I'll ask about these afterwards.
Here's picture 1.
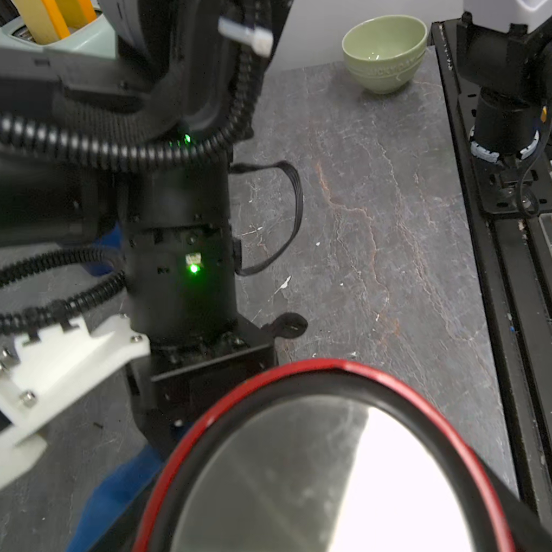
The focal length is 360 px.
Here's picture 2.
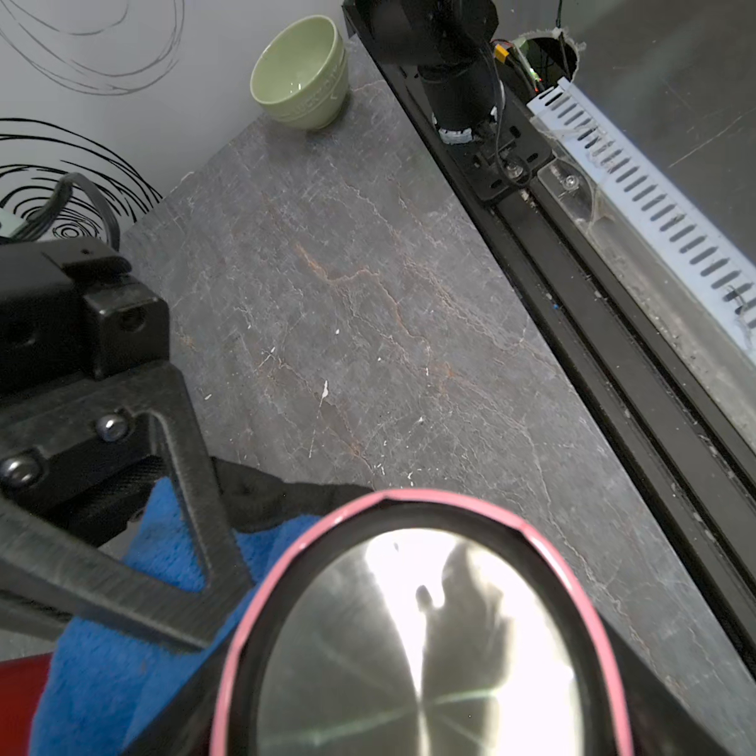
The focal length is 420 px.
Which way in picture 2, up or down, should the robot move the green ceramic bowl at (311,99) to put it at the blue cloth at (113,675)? Down.
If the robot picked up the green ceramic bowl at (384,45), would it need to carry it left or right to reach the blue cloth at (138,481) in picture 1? Left.
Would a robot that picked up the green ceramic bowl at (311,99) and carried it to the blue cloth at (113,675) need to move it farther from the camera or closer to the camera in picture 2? Closer.
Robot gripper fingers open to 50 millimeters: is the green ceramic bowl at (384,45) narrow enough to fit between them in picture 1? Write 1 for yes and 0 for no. 0
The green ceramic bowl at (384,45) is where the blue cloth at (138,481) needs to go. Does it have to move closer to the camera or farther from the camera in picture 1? Farther.
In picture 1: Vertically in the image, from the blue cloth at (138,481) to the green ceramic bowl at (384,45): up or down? Up.
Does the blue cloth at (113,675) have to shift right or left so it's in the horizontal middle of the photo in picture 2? Right.
